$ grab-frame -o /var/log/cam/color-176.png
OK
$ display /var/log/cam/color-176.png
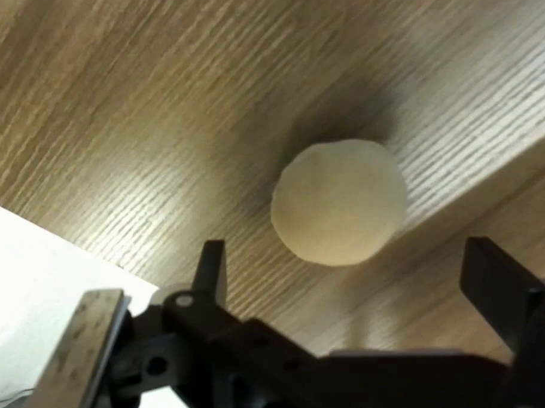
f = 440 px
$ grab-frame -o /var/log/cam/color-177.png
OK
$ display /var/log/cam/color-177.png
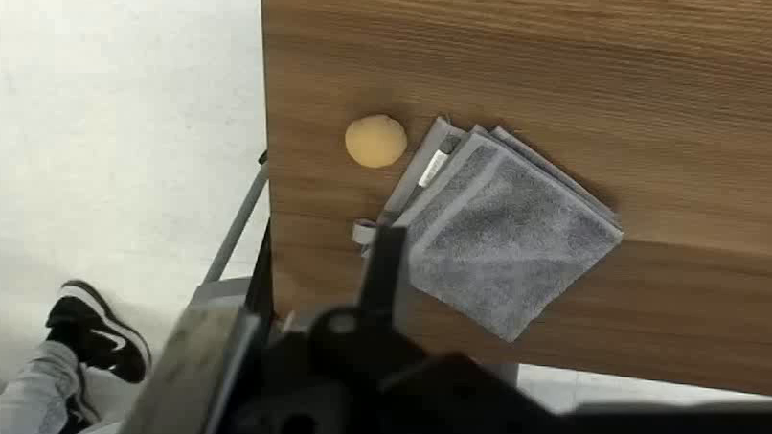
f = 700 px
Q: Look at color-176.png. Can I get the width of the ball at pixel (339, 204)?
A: Roughly 51 millimeters.
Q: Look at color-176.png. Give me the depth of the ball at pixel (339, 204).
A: Looks like 150 millimeters.
